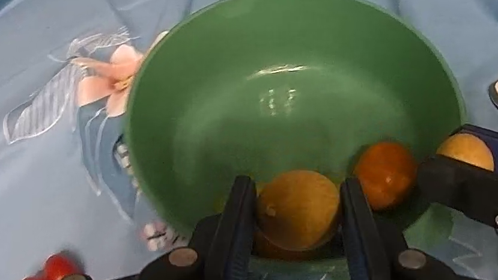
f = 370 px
### The blue flowered cloth at (x=35, y=76) stays where it is. Does the round yellow-brown fruit at (x=299, y=203) need to be moved left or right to reach it?
left

### To get the blue flowered cloth at (x=35, y=76) over to the green bowl at (x=265, y=84), would it have to go right or left in the image?
right

### versus the round yellow-brown fruit at (x=299, y=203), is the blue flowered cloth at (x=35, y=76) farther or closer in camera depth?
farther

### With fingers that open to 50 mm, is the round yellow-brown fruit at (x=299, y=203) too wide for the gripper to close around it? Reply YES or NO.
NO.

### quick depth q: does the round yellow-brown fruit at (x=299, y=203) need to go farther from the cam or closer to the cam to get to the orange fruit at (x=385, y=170)?
farther

### Compared to the blue flowered cloth at (x=35, y=76), is the orange fruit at (x=385, y=170) more to the left or to the right in this photo?
right

### When the blue flowered cloth at (x=35, y=76) is moved to the round yellow-brown fruit at (x=299, y=203), is the motion up or down in the image?
down

### If the robot picked up the blue flowered cloth at (x=35, y=76) and carried it over to the orange fruit at (x=385, y=170), would it move up or down in the image?
down

